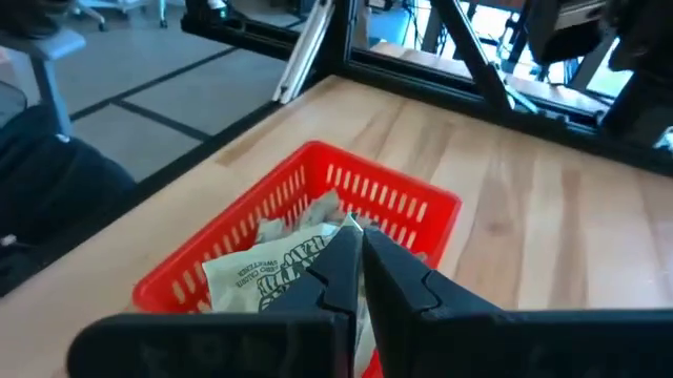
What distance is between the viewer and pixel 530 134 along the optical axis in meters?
0.396

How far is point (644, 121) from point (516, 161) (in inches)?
5.25

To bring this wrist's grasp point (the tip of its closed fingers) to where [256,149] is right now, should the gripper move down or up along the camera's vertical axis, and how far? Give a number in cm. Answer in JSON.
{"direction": "up", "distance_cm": 5.5}

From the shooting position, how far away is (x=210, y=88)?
7.050 ft

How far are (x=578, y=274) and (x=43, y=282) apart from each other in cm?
35.7

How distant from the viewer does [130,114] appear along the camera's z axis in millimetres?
1842

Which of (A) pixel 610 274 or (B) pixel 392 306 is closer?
(B) pixel 392 306

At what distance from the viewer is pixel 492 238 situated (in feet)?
0.875

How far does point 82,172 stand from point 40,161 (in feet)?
0.165

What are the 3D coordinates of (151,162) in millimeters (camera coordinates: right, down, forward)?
(-822, -117, 1545)

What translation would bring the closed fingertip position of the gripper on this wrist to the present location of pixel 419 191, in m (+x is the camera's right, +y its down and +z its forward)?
(0.043, -0.016, 0.108)

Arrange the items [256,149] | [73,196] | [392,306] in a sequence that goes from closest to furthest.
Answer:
[392,306]
[256,149]
[73,196]

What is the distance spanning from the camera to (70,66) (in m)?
2.241

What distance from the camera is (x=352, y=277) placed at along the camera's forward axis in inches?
2.84

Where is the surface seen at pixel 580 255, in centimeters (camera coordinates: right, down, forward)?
(18.9, 5.2, 26.0)

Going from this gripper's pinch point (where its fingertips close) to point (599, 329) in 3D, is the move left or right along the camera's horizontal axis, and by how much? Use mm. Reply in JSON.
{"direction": "right", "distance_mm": 17}

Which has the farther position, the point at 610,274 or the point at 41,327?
the point at 610,274

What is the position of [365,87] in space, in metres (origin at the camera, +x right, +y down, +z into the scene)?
(0.042, -0.134, 0.457)

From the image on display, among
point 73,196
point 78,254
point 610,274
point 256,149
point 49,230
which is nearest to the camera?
point 78,254

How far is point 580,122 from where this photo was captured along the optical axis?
394 mm

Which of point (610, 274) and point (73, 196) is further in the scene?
point (73, 196)

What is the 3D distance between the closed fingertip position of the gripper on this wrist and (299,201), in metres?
0.139

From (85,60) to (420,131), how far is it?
2773 mm

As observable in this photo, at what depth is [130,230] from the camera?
0.242 metres

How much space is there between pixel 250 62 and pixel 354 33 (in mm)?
2299

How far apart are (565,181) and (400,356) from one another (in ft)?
1.116

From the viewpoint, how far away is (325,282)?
70 mm
